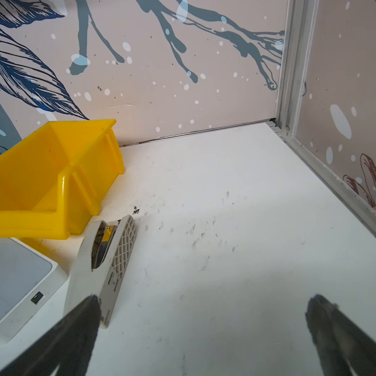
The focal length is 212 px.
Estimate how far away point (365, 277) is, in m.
0.20
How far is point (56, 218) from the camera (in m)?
0.23
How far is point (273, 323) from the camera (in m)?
0.18
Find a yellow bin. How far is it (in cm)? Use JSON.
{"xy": [44, 182], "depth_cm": 33.4}
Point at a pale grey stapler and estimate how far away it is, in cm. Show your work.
Position in the image: (106, 260)
Opposite edges: (75, 258), (124, 274)
Size in the image = sqrt((124 - 75)^2 + (274 - 258)^2) = 52 px
Actual size: about 5.0 cm
Distance from the camera = focal length * actual size / size in the image = 212 * 5.0 / 52 = 20.4 cm
